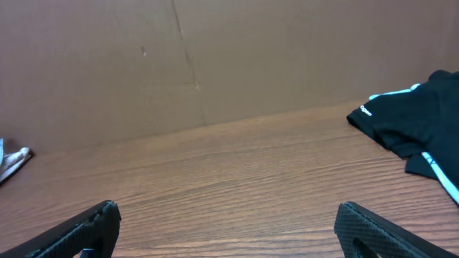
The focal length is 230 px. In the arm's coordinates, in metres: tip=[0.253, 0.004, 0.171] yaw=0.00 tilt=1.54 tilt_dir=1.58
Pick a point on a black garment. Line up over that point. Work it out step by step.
Black garment: at (409, 120)
Going straight down, the gripper lands: below the picture
Error right in the picture ~ 0.282 m
Error up in the picture ~ 0.292 m
Picture right, in the arm's axes = (cos(yaw), sin(yaw)) = (cos(0.00), sin(0.00)) = (1.000, 0.000)
Picture up, in the arm's axes = (-sin(yaw), cos(yaw)) = (0.000, 1.000)
Move = error right * picture right + error up * picture up = 0.282 * (1.000, 0.000) + 0.292 * (0.000, 1.000) = (0.282, 0.292) m
New position = tip + move = (0.253, 0.004) + (0.282, 0.292) = (0.535, 0.296) m
Distance to move = sqrt(0.282**2 + 0.292**2) = 0.406 m
Lined up already (within 0.02 m)? 0.406 >= 0.02, so no
